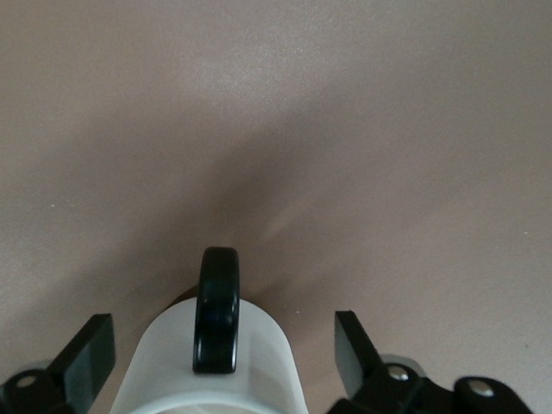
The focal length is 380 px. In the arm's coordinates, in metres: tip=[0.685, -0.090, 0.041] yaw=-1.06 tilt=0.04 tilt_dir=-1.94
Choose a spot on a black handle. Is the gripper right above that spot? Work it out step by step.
Black handle: at (218, 306)
Spot straight below the gripper: (225, 318)
Error right in the image ≈ -0.002 m
Error up in the image ≈ 0.014 m
Image right, in the arm's axes = (cos(yaw), sin(yaw)) = (cos(-1.06), sin(-1.06)) = (0.489, -0.872)
Image up, in the arm's axes = (-sin(yaw), cos(yaw)) = (0.872, 0.489)
Move = error right × image right + error up × image up = -0.002 × (0.489, -0.872) + 0.014 × (0.872, 0.489) = (0.011, 0.009) m
Goal = tip + move = (0.685, -0.090) + (0.011, 0.009) = (0.696, -0.081) m
Distance to move = √(0.011² + 0.009²) = 0.014 m
Lined up (within 0.02 m)? 0.014 < 0.02, so yes
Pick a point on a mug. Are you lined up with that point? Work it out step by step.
Mug: at (169, 356)
Spot straight below the gripper: (225, 318)
Error right in the image ≈ -0.023 m
Error up in the image ≈ -0.014 m
Image right, in the arm's axes = (cos(yaw), sin(yaw)) = (cos(-1.06), sin(-1.06)) = (0.489, -0.872)
Image up, in the arm's axes = (-sin(yaw), cos(yaw)) = (0.872, 0.489)
Move = error right × image right + error up × image up = -0.023 × (0.489, -0.872) + (-0.014) × (0.872, 0.489) = (-0.023, 0.013) m
Goal = tip + move = (0.685, -0.090) + (-0.023, 0.013) = (0.662, -0.077) m
Distance to move = √((-0.023)² + 0.013²) = 0.026 m
Lined up (within 0.02 m)? 0.026 ≥ 0.02, so no
